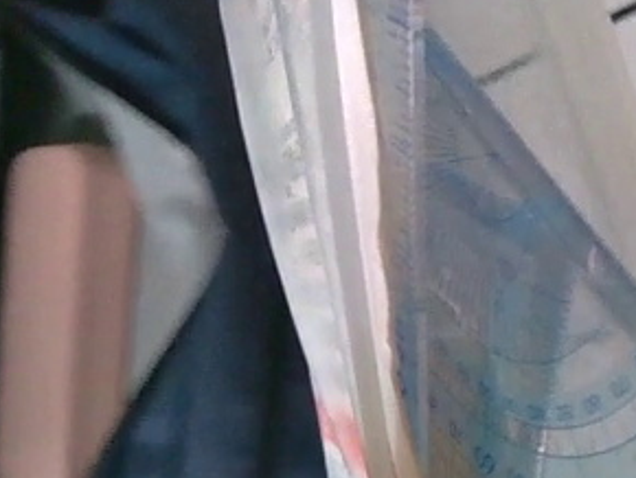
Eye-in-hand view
<question>What's the distance from my viewpoint to pixel (x=207, y=150), in millimetres? Digits only.</question>
<answer>290</answer>
<question>Relative to the camera, is pixel (x=42, y=169) farther off than pixel (x=591, y=73)? Yes or no?</question>
<answer>Yes.</answer>
<question>What's the distance from my viewpoint to pixel (x=110, y=391), in millimetres? Digits only.</question>
<answer>388</answer>
<question>Give the range difference of pixel (x=104, y=314) relative to pixel (x=148, y=413). Answer in millimetres. Digits only.</question>
<answer>130</answer>
<question>Report the depth value at pixel (x=527, y=123). Answer in millimetres. Digits only.</question>
<answer>289</answer>
